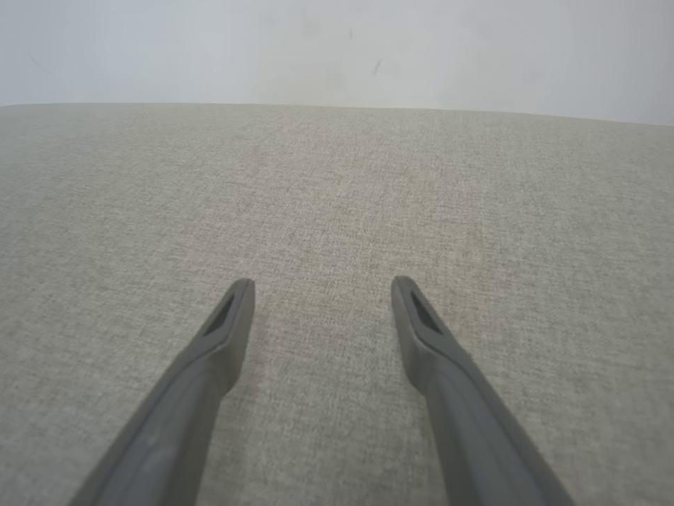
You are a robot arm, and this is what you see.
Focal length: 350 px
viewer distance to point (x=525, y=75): 0.406 m.
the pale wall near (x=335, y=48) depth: 0.445 m.
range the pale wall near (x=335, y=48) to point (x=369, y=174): 0.339 m.
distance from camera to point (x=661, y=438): 0.079 m.
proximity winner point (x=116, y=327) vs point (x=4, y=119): Point (x=116, y=327).
